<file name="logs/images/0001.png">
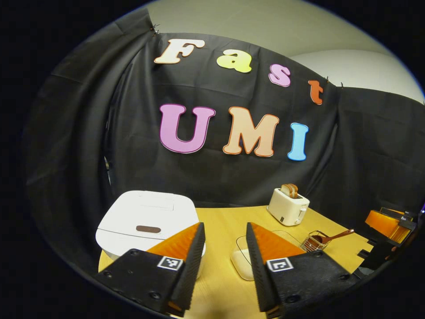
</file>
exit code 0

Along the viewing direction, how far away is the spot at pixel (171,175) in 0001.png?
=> 30.0 inches
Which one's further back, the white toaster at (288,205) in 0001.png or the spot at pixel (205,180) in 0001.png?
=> the spot at pixel (205,180) in 0001.png
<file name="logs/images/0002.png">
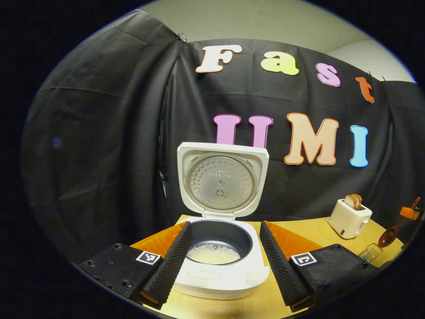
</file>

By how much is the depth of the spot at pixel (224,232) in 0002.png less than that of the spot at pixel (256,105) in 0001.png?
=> 13.9 inches
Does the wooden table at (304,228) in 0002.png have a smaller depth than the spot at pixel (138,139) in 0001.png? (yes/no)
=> yes
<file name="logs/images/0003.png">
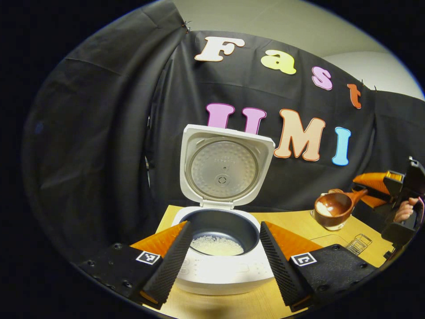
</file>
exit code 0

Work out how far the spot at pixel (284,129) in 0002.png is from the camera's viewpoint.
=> 24.4 inches
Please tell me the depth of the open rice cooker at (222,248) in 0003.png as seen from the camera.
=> 13.1 inches
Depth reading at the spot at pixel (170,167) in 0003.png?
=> 26.8 inches
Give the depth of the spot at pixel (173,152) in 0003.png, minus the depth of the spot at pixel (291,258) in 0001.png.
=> 24.3 inches
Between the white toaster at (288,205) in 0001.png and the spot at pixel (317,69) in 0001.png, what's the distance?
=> 44.0 inches
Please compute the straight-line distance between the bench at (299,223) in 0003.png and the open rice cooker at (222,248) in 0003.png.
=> 18.4 inches
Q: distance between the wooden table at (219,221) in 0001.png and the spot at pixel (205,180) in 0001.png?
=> 11.3 inches
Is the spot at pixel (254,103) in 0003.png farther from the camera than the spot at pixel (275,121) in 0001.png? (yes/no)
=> no
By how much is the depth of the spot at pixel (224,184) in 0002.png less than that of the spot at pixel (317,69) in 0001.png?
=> 9.8 inches
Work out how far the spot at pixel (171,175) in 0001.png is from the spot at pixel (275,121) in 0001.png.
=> 27.8 inches
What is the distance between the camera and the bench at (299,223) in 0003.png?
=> 21.4 inches
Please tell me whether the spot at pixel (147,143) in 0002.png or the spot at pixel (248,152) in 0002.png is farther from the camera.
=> the spot at pixel (147,143) in 0002.png
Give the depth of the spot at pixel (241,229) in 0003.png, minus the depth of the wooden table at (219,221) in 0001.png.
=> -9.8 inches
